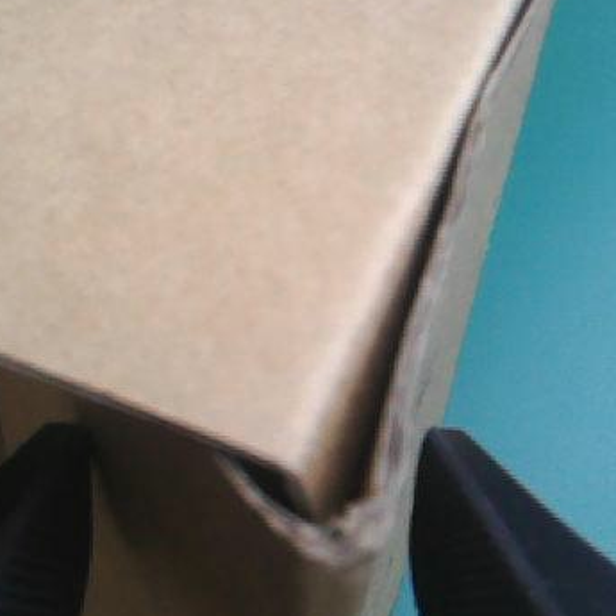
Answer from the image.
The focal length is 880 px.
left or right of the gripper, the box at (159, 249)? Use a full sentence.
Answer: Relative to the gripper, the box at (159, 249) is on the left.
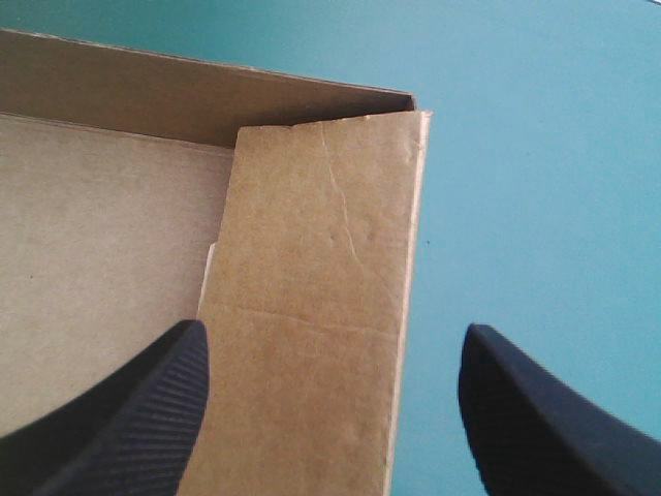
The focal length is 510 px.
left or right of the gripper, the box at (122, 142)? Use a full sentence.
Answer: Relative to the gripper, the box at (122, 142) is on the left.
